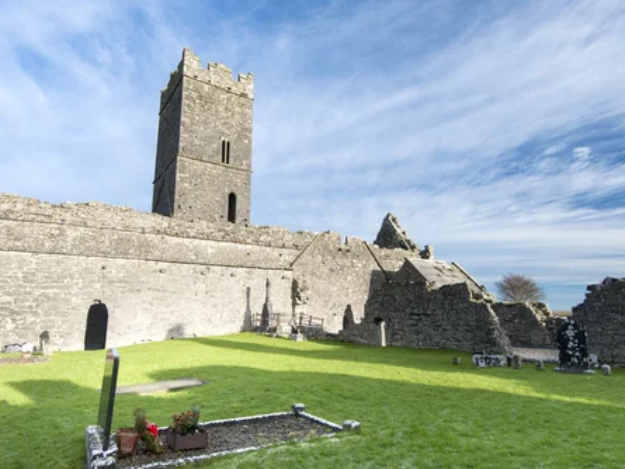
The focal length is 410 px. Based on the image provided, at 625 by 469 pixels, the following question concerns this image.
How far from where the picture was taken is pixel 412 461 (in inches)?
224

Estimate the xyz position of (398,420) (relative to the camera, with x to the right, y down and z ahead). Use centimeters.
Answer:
(159, 347, 762)

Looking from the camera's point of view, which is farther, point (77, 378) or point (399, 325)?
point (399, 325)

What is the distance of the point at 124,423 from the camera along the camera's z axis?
24.5ft

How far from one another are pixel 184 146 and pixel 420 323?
21728 mm

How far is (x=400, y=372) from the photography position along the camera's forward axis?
12681 mm

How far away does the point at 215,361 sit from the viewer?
1438cm

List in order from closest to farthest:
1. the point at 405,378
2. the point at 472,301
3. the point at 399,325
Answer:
the point at 405,378, the point at 472,301, the point at 399,325

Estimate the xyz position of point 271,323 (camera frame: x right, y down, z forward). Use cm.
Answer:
(-249, 542, 2481)

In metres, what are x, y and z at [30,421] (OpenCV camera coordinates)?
(-5.32, 3.53, 7.59)

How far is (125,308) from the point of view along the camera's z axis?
66.1ft

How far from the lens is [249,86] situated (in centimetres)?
3557

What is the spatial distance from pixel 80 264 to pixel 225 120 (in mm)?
18321

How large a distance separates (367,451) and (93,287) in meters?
17.5

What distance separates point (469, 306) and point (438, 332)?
208cm

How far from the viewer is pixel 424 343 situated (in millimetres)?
19079

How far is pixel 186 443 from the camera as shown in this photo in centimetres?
625

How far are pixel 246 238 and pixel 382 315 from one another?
9671 millimetres

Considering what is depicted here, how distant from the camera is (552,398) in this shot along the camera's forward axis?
941 cm

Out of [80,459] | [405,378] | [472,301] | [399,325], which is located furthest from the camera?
[399,325]

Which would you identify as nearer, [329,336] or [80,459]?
[80,459]

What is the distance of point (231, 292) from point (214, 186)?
11.1 metres

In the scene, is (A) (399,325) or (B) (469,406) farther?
(A) (399,325)
